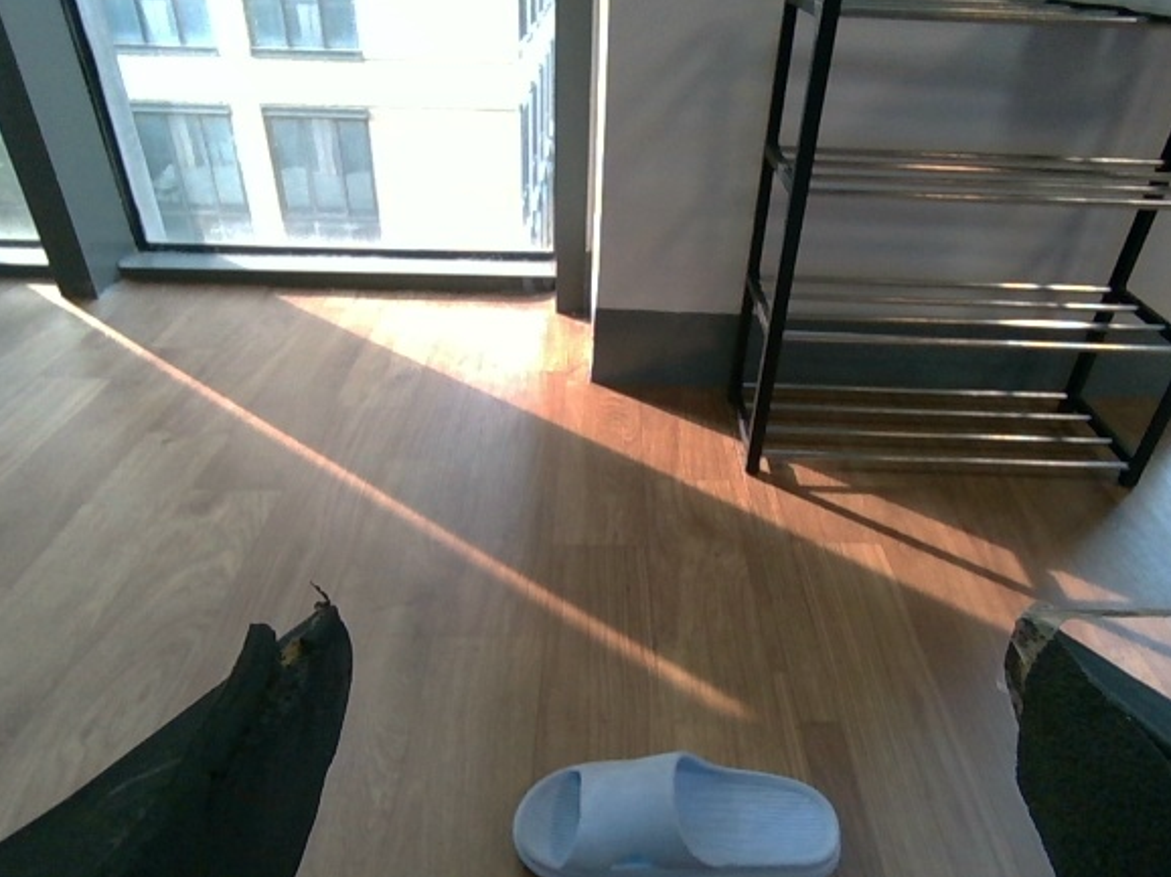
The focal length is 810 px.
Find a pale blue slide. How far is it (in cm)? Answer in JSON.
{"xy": [661, 823], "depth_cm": 57.4}
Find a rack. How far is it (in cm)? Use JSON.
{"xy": [971, 424], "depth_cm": 114.3}
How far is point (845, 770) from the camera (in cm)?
65.5
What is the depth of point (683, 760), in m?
0.617
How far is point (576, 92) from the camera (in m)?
1.242
